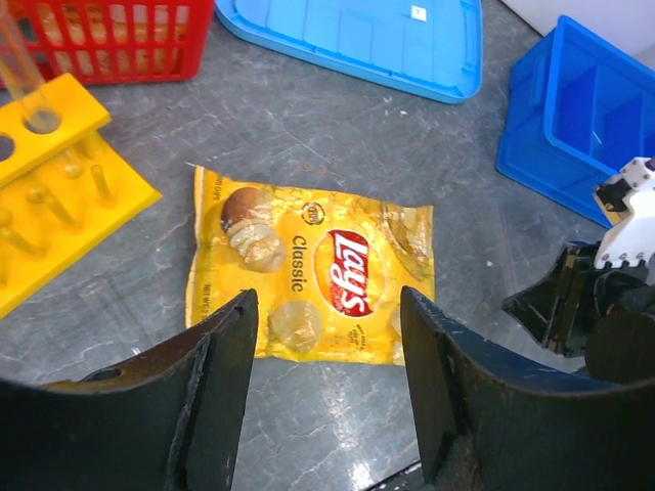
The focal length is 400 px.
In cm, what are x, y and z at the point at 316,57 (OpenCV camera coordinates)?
(-1.9, -20.8, 44.0)

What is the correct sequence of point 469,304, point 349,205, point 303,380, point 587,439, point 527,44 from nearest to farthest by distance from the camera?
point 587,439 → point 303,380 → point 349,205 → point 469,304 → point 527,44

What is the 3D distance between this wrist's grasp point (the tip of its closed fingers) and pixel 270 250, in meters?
0.217

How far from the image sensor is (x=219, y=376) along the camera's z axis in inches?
3.81

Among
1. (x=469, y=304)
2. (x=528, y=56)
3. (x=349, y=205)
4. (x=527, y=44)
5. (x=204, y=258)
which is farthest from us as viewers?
(x=527, y=44)

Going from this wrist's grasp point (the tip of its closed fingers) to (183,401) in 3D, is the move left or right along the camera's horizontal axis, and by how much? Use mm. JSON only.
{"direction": "left", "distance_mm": 26}

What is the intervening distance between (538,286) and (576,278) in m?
0.057

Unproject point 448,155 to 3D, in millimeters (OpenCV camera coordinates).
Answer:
(139, -109, 482)

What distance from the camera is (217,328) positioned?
10.3cm

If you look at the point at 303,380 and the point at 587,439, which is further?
the point at 303,380

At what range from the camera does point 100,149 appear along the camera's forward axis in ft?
1.090

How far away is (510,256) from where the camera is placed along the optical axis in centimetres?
47.4

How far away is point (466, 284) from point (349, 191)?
0.542 feet

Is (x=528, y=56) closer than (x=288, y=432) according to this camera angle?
No

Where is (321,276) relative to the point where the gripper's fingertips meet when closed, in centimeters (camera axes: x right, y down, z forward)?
(-0.9, 0.8, 21.8)

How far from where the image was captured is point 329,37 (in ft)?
1.507

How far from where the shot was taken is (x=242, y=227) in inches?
13.81

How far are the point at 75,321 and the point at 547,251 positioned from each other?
0.507 meters

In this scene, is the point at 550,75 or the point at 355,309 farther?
the point at 550,75

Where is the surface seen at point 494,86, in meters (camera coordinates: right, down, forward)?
(0.219, -0.218, 0.542)

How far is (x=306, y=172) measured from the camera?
1.356ft

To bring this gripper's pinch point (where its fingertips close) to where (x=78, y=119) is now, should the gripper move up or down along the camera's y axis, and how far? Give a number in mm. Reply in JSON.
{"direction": "up", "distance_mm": 105}

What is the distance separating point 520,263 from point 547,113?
0.172 meters

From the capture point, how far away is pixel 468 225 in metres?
0.465

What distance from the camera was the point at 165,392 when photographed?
0.066 m

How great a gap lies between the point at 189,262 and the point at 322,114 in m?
0.214
